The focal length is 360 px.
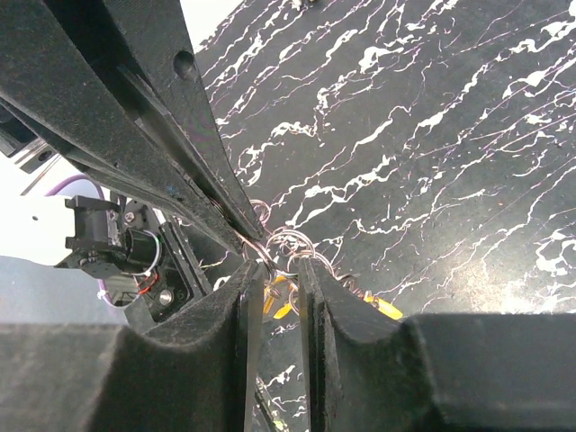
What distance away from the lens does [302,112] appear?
48.1 cm

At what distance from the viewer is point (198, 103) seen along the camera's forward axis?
0.117 meters

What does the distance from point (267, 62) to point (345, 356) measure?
0.535 m

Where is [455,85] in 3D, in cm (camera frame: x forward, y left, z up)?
(40.9, -19.5, 15.5)

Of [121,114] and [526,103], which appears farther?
[526,103]

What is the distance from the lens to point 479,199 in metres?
0.370

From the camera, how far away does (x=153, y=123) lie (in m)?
0.116

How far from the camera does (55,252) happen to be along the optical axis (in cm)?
36.6

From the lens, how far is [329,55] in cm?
48.7

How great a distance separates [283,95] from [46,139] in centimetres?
41.2

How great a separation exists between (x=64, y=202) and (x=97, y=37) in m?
0.349

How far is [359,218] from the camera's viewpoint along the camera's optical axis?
415 millimetres

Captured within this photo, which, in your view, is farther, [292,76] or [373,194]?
[292,76]

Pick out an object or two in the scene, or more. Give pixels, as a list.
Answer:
- yellow key (281,311)

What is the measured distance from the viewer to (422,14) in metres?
0.447

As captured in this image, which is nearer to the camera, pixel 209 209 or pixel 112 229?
pixel 209 209

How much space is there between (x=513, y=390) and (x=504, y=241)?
376mm

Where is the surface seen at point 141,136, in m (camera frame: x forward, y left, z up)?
(0.110, 0.046, 0.026)
